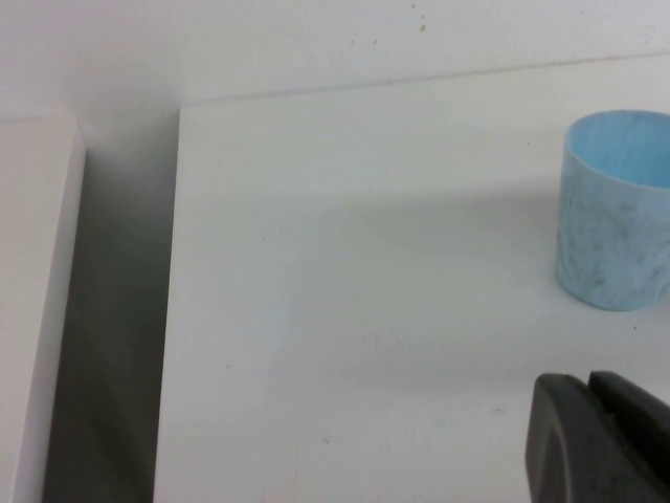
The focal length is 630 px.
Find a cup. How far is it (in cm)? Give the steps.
Location: (612, 261)
Opposite edges: (613, 111), (613, 309)
Size in the image = 309 - 111 = 198 px
Actual size ≈ 10.8 cm
Distance = focal length * actual size / size in the image = 630 * 10.8 / 198 = 34.4 cm
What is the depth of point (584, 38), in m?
0.601
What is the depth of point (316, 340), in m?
0.346
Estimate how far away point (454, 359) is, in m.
0.330
